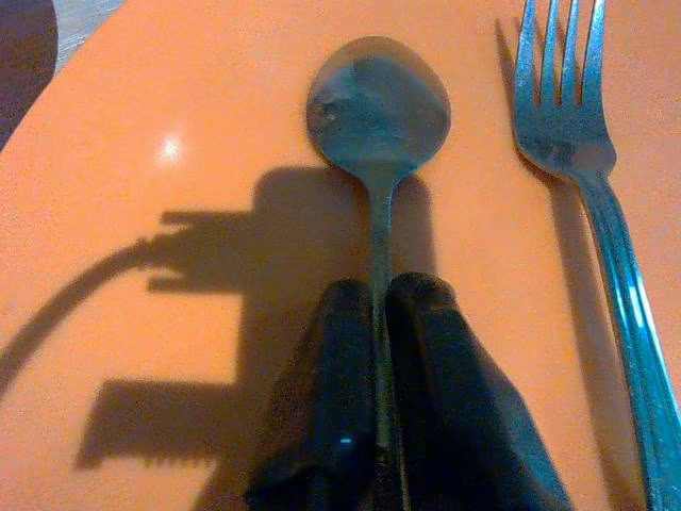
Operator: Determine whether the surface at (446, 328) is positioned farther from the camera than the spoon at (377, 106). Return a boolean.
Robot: false
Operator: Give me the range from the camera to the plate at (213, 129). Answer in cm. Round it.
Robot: Somewhere near 12 centimetres.
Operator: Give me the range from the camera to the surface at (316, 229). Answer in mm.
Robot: Roughly 112 millimetres.
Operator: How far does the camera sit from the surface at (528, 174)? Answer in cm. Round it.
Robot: It's roughly 12 centimetres from the lens.
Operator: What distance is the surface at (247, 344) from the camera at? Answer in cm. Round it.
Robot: I'd say 10 centimetres.
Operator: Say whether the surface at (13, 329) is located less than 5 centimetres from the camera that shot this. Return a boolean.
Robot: false
